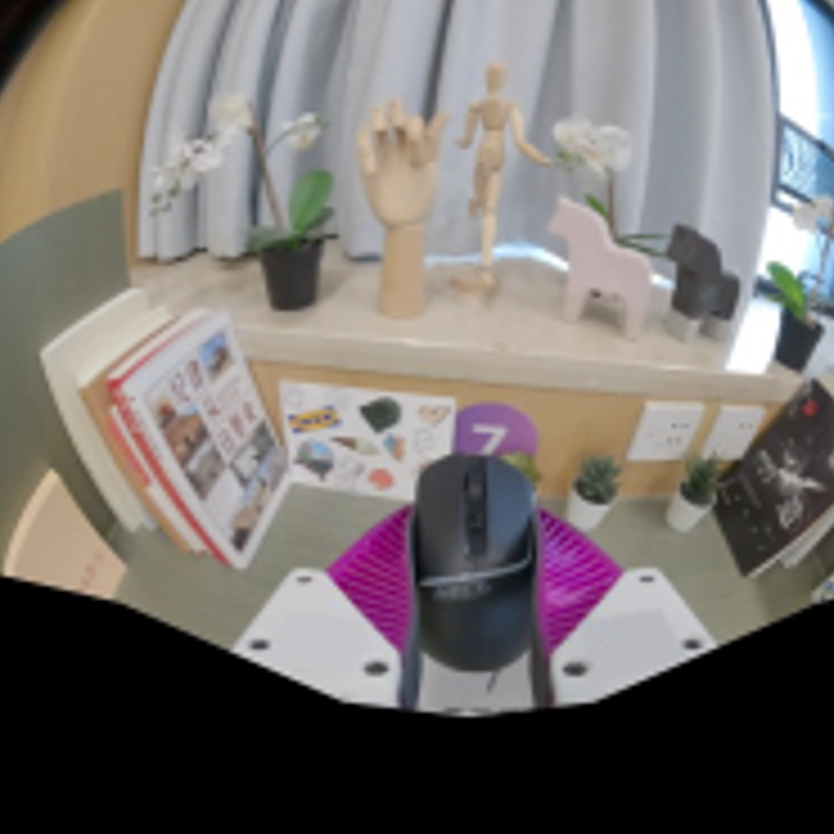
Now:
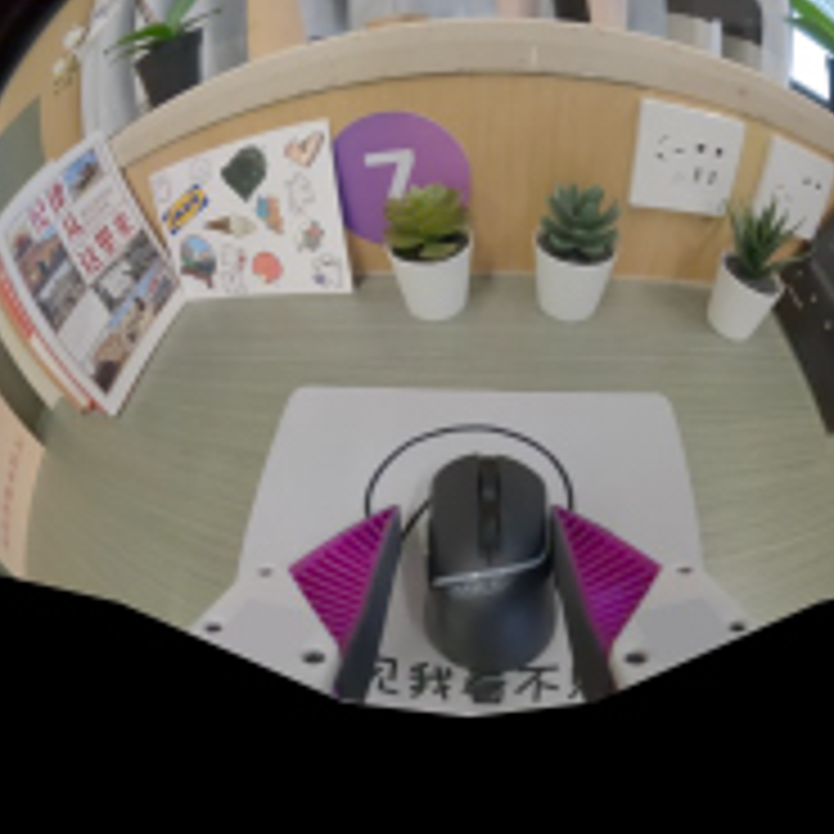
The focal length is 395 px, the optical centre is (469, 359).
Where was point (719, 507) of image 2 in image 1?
hidden
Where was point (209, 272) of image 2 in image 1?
[324, 470]
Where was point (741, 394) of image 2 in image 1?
[684, 563]
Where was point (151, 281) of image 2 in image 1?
[269, 465]
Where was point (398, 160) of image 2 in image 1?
[495, 432]
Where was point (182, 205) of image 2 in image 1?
[312, 416]
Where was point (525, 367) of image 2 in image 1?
hidden
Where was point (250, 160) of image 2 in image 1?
[387, 407]
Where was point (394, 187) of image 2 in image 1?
[488, 446]
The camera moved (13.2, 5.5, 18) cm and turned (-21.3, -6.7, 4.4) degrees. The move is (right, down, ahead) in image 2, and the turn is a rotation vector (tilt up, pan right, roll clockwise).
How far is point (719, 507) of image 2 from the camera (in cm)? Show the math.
Match in image 1: hidden, so can't triangulate
Depth by eye ≈ 18.6 cm
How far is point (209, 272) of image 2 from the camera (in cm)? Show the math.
Match in image 1: (324, 470)
Lens distortion: too large to triangulate
Depth by eye ≈ 31.6 cm
